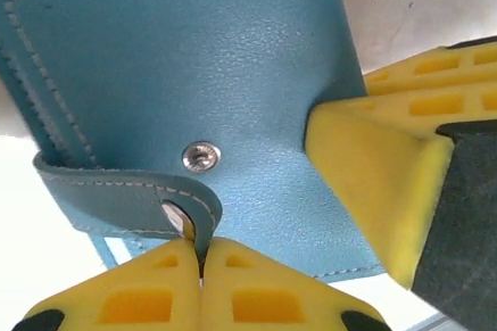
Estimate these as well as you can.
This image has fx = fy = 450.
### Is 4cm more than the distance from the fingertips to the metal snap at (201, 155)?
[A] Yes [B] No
[A] Yes

